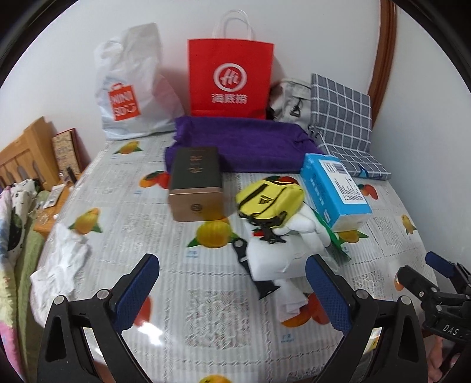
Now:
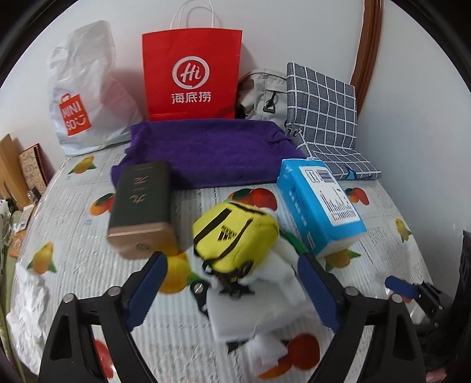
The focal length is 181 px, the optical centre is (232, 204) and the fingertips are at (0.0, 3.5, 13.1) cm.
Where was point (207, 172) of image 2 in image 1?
[246, 159]
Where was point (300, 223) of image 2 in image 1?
[319, 203]
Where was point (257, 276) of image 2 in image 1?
[288, 228]
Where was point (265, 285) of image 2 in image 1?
[293, 237]
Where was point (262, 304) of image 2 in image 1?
[291, 249]
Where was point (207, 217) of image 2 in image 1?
[248, 190]
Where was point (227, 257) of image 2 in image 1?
[267, 210]
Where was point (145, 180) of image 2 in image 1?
[199, 158]
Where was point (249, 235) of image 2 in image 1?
[284, 196]
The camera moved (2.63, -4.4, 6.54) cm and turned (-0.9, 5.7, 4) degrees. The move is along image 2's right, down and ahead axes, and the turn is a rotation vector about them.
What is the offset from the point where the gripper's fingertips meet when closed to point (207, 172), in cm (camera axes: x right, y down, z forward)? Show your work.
Match in image 1: (246, 159)
Lens distortion: small
Corrected for the turn = (246, 159) rotated by (0.9, -5.7, -4) degrees = (225, 156)
Shift in x = 225 - 207 = 18 px
Pixels from centre = 225 - 232 = -7 px
Depth = (focal length * move right - pixels from centre * move ahead) / shift = (181 * 2.63 - (-7) * 6.54) / 18 = (476.03 - (-45.78)) / 18 = 521.81 / 18 = 29.0 cm
Right of the camera: about -4.0 cm
Down from the camera: about -5.3 cm
Offset = (right, down, depth) - fingertips = (-4.0, -5.3, 29.0) - (0.0, 3.5, 13.1) = (-4.0, -8.8, 15.9) cm
Would closing now pinch that exact spot? no
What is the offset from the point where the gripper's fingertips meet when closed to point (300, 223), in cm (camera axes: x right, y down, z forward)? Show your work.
Match in image 1: (319, 203)
Lens distortion: too large to triangulate
Estimated depth: about 25.4 cm
Right of the camera: about 10.1 cm
Down from the camera: about 2.8 cm
Offset = (right, down, depth) - fingertips = (10.1, 2.8, 25.4) - (0.0, 3.5, 13.1) = (10.1, -0.7, 12.3) cm
Would closing now pinch that exact spot? no
